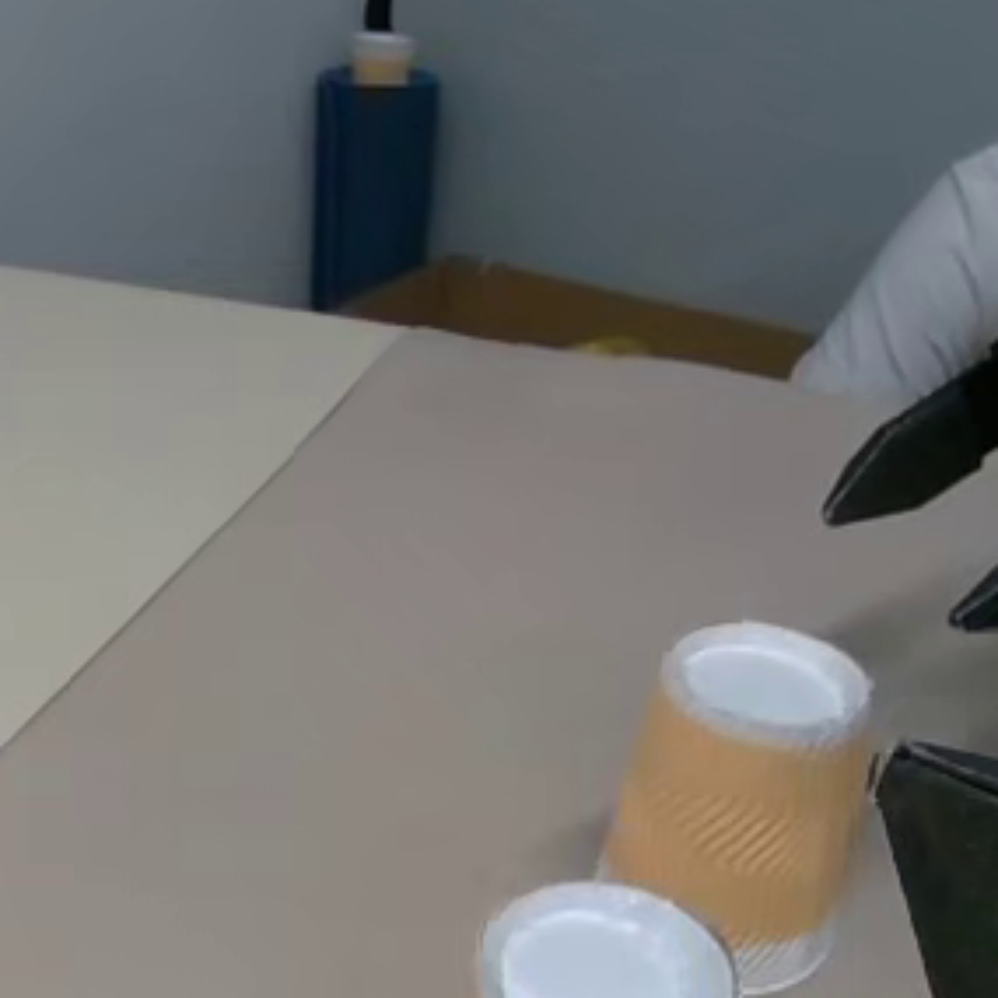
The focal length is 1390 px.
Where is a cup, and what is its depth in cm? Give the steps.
Position in the image: (740, 793)
Edges: (628, 777), (852, 833)
Apparent size = sqrt((852 - 628)^2 + (833 - 777)^2) = 231 px
Real size: about 5.9 cm
Distance = focal length * real size / apparent size = 1390 * 5.9 / 231 = 35.5 cm
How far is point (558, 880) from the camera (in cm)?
41.0
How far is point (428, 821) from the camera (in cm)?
43.1
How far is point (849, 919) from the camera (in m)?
0.396
